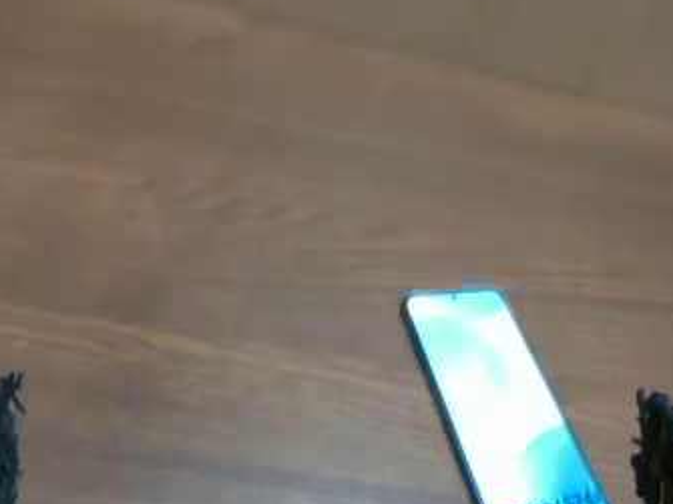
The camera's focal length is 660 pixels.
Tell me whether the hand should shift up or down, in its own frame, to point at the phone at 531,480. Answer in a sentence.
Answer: To aim directly at the phone at 531,480, the end effector must shift, in its own frame, down.
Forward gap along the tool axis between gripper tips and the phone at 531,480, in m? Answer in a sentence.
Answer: The fingertips would draw even with the phone at 531,480 after a forward move of 0.183 metres.
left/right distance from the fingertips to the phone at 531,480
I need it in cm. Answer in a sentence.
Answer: The left/right displacement of the phone at 531,480 relative to the tool tip is 10.8 centimetres to the right.
